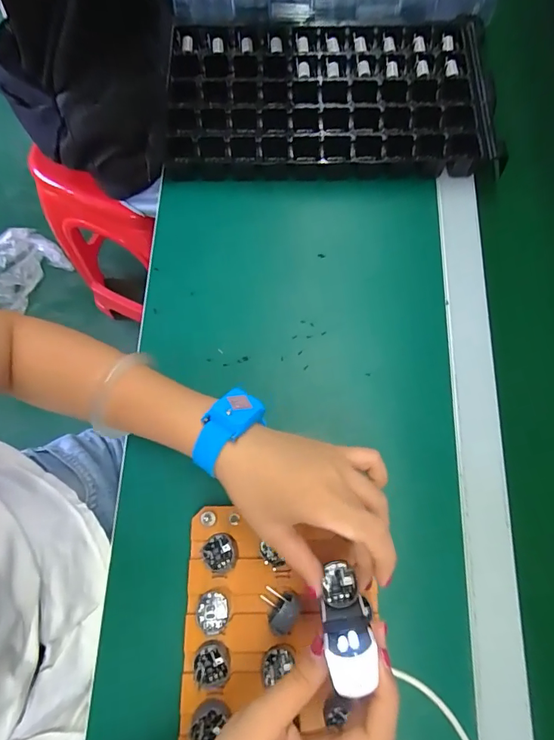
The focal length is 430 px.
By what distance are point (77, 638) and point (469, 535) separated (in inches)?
13.07

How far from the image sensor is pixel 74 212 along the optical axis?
32.48 inches

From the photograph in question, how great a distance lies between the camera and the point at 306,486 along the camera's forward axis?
261mm

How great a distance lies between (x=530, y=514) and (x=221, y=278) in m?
0.689

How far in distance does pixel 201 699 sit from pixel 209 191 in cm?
46.3

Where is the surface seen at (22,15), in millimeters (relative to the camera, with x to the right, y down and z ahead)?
(-294, -411, 532)

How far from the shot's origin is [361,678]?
8.53 inches

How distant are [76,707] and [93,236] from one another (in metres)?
0.986

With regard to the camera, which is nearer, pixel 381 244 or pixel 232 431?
pixel 232 431

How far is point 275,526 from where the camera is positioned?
0.886ft

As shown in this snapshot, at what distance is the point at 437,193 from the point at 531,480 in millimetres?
567

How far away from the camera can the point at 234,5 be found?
508 millimetres

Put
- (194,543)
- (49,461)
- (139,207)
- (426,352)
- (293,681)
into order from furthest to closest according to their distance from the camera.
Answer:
(139,207) > (49,461) > (426,352) > (194,543) > (293,681)

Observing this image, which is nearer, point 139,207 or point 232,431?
point 232,431

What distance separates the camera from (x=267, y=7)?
511 mm

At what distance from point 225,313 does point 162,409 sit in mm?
148

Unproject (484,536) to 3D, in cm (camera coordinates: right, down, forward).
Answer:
(17.8, 14.2, 35.7)

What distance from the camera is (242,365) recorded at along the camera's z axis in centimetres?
41.5

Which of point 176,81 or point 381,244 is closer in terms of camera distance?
point 381,244

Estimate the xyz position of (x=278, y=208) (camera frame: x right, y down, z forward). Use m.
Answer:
(0.003, -0.170, 0.464)

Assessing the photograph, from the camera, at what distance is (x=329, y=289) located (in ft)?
1.414

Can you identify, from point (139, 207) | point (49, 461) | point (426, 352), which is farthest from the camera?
point (139, 207)

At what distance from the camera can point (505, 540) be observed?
35.9 centimetres
